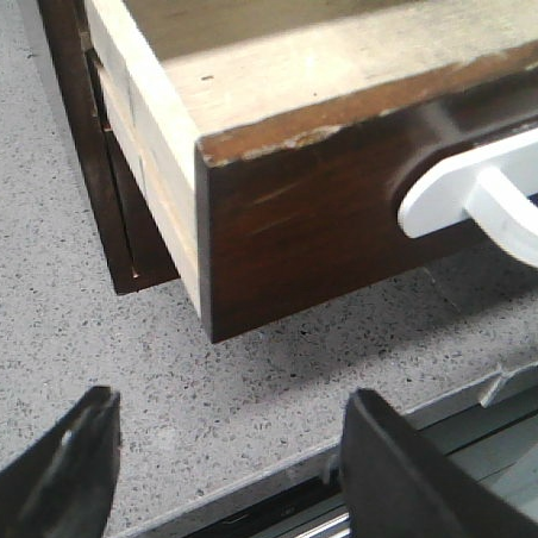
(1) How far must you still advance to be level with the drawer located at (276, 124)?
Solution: That'd be 31 millimetres.
